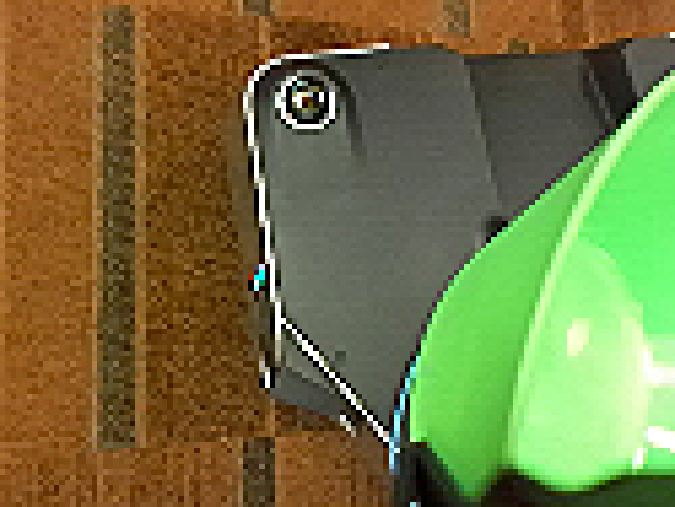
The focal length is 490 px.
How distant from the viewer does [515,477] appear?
85 mm

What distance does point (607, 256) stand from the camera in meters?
0.170

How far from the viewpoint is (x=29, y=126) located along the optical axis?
68.3cm

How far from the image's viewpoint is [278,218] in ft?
1.468

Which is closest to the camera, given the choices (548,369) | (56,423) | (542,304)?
(542,304)

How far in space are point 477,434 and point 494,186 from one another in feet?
1.348

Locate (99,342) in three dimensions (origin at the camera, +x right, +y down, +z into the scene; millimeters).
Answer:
(-325, 122, 680)

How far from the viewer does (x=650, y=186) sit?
6.16 inches

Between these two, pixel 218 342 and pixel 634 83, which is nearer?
pixel 634 83

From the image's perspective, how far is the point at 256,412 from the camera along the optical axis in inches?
28.07

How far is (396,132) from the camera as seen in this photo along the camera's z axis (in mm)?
480

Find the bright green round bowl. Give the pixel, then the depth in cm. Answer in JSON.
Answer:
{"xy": [612, 310], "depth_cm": 17.2}

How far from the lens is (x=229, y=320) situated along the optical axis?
2.328 ft

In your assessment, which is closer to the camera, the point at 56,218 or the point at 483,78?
the point at 483,78

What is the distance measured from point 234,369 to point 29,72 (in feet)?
1.646

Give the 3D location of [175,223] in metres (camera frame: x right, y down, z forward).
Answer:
(-0.230, -0.042, 0.705)

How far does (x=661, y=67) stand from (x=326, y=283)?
46.1 centimetres

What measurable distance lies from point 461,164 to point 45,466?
0.662m
